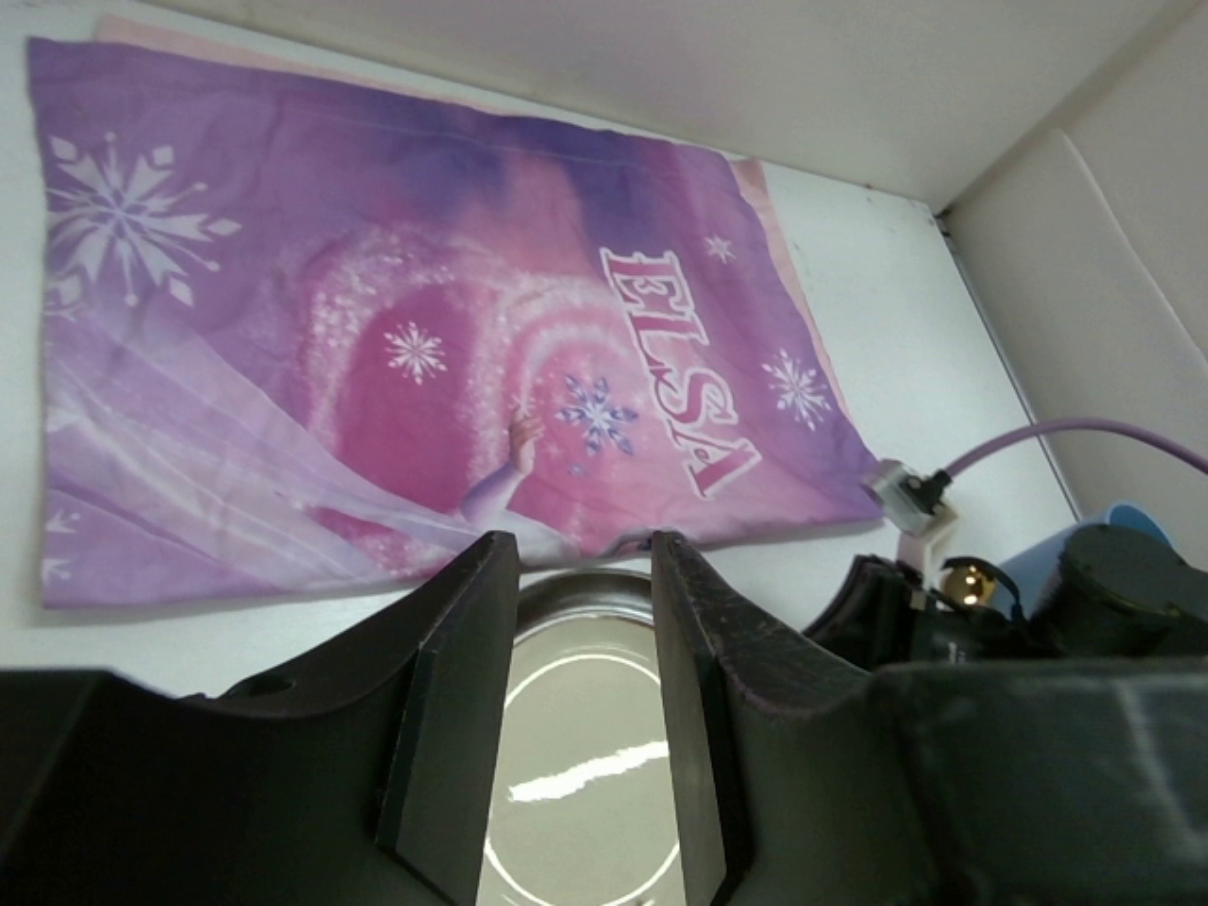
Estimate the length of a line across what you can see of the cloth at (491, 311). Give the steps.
Real size ≈ 56.3 cm
Opposite edges: (46, 323), (793, 303)
Apparent size = sqrt((793 - 46)^2 + (323 - 303)^2) = 747 px
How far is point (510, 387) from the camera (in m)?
0.502
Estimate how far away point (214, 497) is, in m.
0.388
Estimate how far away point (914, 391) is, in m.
0.726
